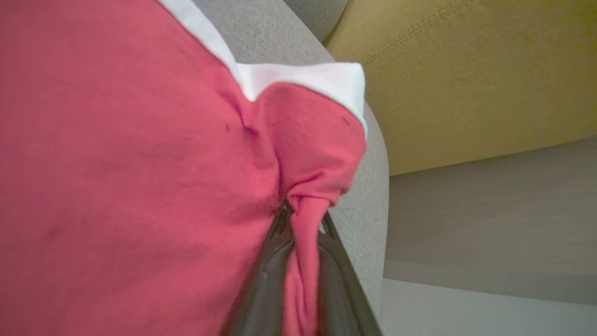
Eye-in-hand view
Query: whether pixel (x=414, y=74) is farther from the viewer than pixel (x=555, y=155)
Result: nope
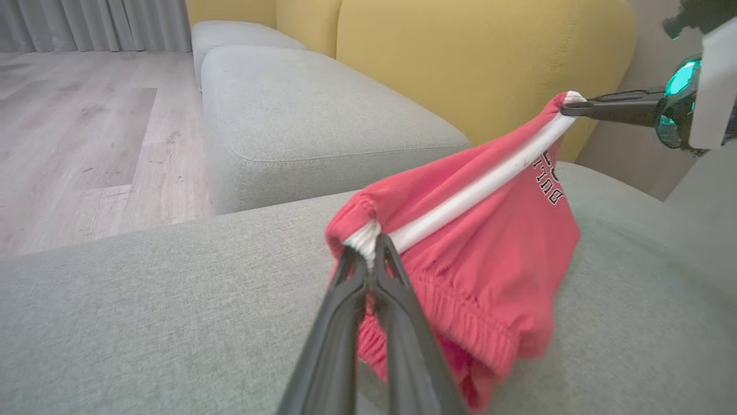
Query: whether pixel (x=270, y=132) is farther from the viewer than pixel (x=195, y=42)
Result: nope
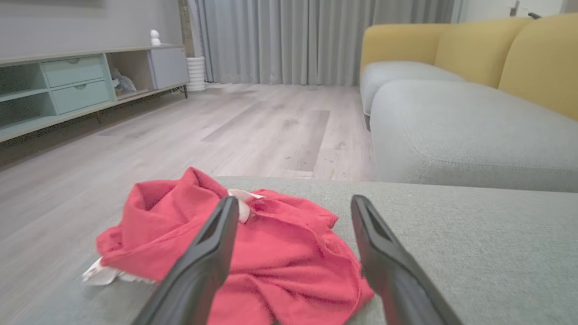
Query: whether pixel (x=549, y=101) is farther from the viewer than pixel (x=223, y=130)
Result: nope
